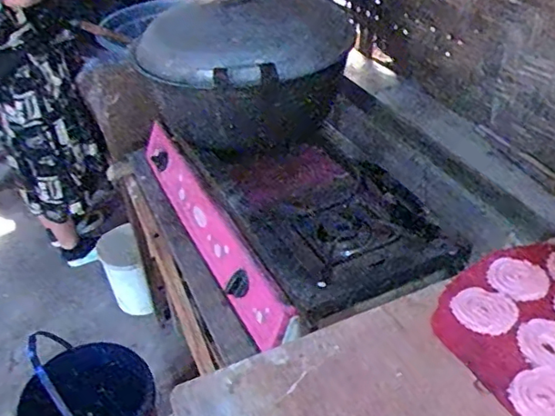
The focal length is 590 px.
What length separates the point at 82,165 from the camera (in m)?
1.719

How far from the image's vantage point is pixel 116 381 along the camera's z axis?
4.788ft

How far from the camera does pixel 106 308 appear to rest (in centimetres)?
193.6

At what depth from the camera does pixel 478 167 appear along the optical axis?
1253mm

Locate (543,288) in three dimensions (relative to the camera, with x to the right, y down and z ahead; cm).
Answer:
(34.8, 10.5, 76.8)

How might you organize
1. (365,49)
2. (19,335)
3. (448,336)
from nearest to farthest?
(448,336) → (365,49) → (19,335)

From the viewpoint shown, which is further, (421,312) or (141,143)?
(141,143)

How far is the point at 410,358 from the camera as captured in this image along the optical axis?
70.2 centimetres

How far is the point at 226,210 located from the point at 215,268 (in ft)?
0.355

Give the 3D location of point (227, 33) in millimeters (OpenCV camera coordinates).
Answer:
(-93, -328, 1101)

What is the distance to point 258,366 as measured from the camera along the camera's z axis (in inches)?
27.16

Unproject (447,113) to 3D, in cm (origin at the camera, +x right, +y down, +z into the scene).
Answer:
(38.9, -21.6, 134.6)

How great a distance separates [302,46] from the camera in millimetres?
1080

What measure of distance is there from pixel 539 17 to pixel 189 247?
2.608ft

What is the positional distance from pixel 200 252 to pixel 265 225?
0.144 m

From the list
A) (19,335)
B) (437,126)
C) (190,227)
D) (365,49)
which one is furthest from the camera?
(19,335)

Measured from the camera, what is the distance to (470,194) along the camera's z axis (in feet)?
4.052

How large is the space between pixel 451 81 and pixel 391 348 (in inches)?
32.60

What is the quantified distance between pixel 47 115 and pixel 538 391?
4.459 ft

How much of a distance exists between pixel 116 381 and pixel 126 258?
51.3 centimetres

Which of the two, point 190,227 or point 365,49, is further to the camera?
point 365,49

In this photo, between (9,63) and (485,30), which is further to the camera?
(9,63)

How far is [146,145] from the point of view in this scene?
4.525ft
